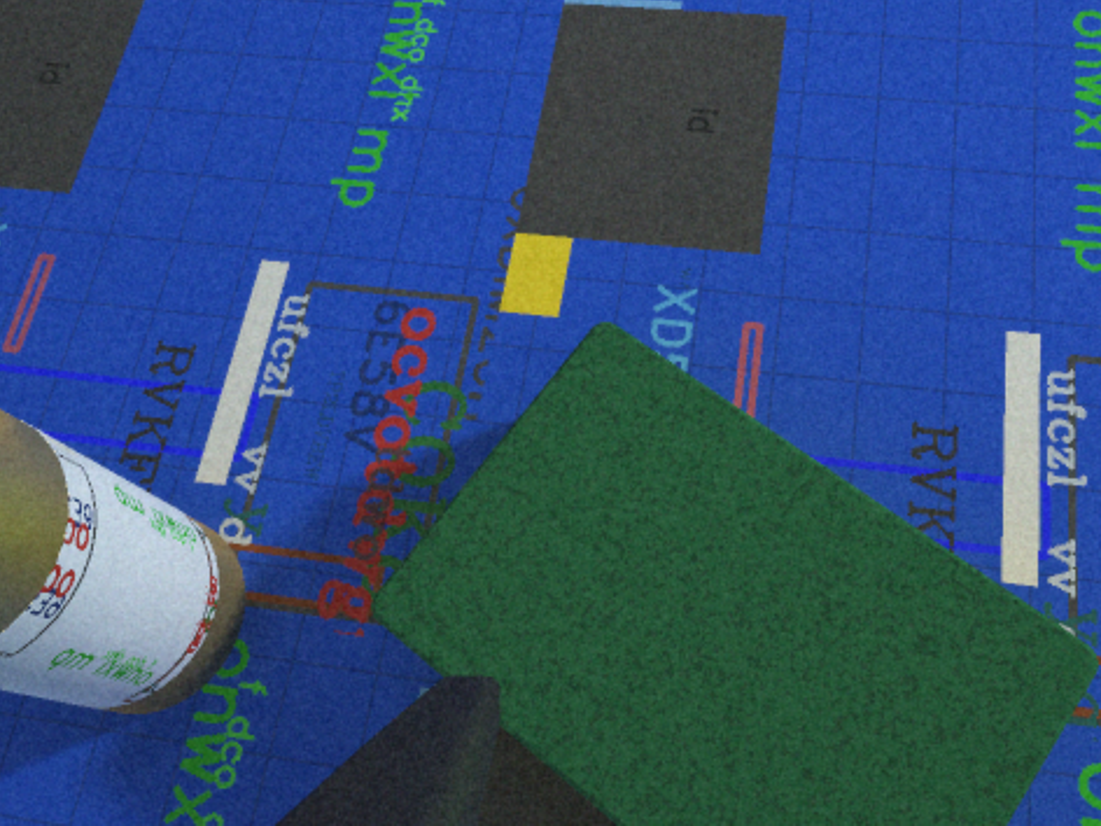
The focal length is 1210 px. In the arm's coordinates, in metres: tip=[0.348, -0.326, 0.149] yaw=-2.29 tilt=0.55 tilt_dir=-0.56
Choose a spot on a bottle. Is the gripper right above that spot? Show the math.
Bottle: at (45, 565)
Going straight down, the gripper lands at: (837, 760)
Error right in the image ≈ -0.125 m
Error up in the image ≈ 0.026 m
Image right, in the arm's axes = (cos(yaw), sin(yaw)) = (cos(-2.29), sin(-2.29)) = (-0.659, -0.752)
Image up, in the arm's axes = (-sin(yaw), cos(yaw)) = (0.752, -0.659)
Move = error right * image right + error up * image up = -0.125 * (-0.659, -0.752) + 0.026 * (0.752, -0.659) = (0.102, 0.077) m
Goal = tip + move = (0.348, -0.326) + (0.102, 0.077) = (0.450, -0.249) m
Length of the move = sqrt(0.102^2 + 0.077^2) = 0.128 m
Lined up (within 0.02 m)? 0.128 >= 0.02, so no
